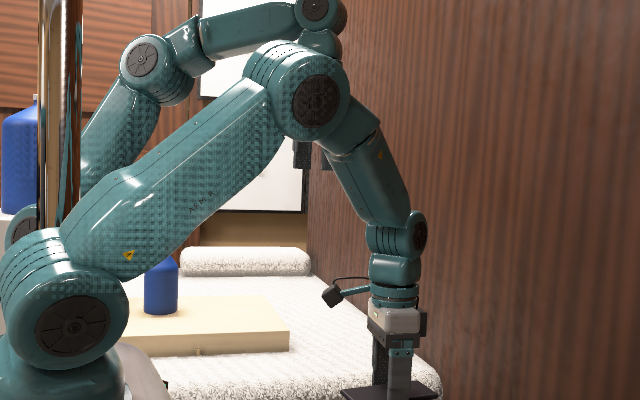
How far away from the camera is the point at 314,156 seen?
2.836 m

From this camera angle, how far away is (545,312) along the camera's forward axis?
43.35 inches

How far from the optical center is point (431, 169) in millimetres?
1587

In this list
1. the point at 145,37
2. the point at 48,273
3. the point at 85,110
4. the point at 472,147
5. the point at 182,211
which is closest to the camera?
the point at 48,273

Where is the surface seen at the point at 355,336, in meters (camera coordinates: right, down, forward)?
(0.109, 0.421, 1.807)

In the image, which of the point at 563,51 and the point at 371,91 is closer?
the point at 563,51

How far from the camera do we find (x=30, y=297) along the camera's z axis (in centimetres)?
51.9

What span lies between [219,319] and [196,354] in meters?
0.166

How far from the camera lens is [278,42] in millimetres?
634

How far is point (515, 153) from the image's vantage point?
120.7cm

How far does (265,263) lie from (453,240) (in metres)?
1.352

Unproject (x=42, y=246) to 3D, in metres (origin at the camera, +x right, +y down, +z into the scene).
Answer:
(-0.271, 0.045, 0.572)

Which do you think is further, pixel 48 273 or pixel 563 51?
pixel 563 51

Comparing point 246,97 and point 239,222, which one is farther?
point 239,222

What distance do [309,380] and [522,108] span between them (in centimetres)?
80.5

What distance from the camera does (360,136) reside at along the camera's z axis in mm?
669

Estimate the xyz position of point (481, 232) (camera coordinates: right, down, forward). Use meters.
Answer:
(0.366, 0.074, 1.329)

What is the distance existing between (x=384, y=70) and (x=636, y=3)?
1.087 m

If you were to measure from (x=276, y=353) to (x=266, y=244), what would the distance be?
6.843 ft

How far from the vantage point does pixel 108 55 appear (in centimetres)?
324.2

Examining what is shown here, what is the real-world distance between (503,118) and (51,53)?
89.7 centimetres

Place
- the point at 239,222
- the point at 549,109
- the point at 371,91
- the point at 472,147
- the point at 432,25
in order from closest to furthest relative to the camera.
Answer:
1. the point at 549,109
2. the point at 472,147
3. the point at 432,25
4. the point at 371,91
5. the point at 239,222

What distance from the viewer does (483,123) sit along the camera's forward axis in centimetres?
133.2
